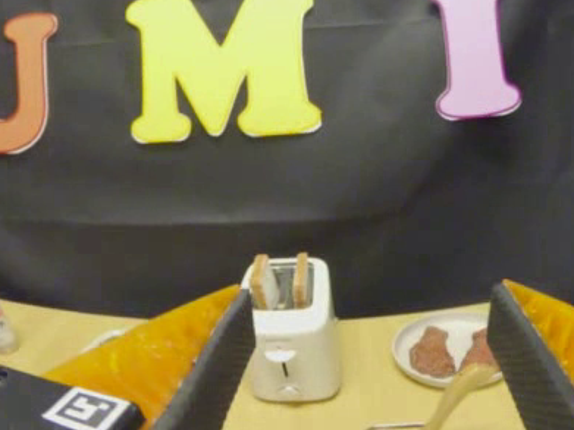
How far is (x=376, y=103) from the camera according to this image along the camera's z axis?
819 millimetres

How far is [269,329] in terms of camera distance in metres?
0.57

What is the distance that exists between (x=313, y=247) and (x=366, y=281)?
13.0cm

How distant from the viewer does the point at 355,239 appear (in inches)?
35.08

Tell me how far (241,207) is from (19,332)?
544 millimetres

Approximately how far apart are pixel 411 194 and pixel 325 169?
0.17 metres

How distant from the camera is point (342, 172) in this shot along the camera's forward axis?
856 millimetres

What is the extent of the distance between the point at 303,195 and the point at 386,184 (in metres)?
0.16

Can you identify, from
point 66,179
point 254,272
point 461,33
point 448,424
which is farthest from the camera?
point 66,179

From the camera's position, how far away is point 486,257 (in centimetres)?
88.7

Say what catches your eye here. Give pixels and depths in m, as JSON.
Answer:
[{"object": "wooden spoon", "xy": [435, 421], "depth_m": 0.419}, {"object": "white toaster", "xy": [295, 339], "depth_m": 0.566}]

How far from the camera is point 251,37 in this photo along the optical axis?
0.81m

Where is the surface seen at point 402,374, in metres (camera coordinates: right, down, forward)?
(0.158, 0.277, 0.650)

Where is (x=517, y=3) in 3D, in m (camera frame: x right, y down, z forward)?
(0.444, -0.451, 0.740)

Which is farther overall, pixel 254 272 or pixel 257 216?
pixel 257 216

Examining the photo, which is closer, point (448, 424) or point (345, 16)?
point (448, 424)

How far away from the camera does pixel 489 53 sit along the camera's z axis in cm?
77.7

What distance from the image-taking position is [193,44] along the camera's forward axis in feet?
2.66
